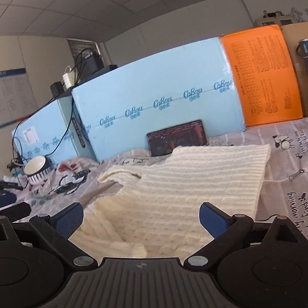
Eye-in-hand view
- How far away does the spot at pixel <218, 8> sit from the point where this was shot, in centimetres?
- ~303.6 centimetres
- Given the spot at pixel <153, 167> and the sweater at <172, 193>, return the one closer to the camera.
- the sweater at <172, 193>
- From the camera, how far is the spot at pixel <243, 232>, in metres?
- ~0.072 metres
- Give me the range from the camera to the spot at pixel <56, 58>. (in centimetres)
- ~279.9 centimetres
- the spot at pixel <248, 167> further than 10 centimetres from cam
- yes
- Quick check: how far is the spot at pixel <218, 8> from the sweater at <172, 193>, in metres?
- ~4.348 metres
